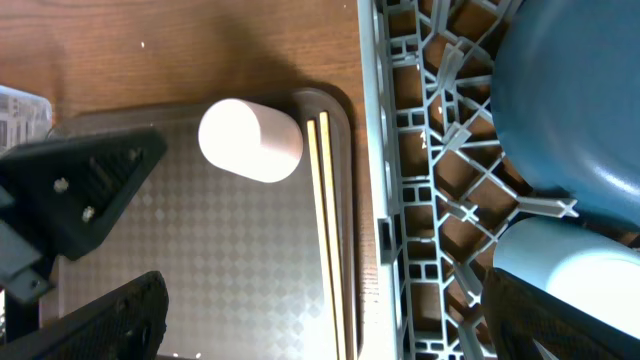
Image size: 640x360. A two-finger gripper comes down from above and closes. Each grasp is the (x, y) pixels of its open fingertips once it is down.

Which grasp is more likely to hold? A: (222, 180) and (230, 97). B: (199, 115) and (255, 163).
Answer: A

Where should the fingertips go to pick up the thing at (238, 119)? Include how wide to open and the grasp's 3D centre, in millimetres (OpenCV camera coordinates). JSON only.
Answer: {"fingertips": [[238, 184], [266, 94]], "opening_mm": 83, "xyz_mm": [-57, -34, 287]}

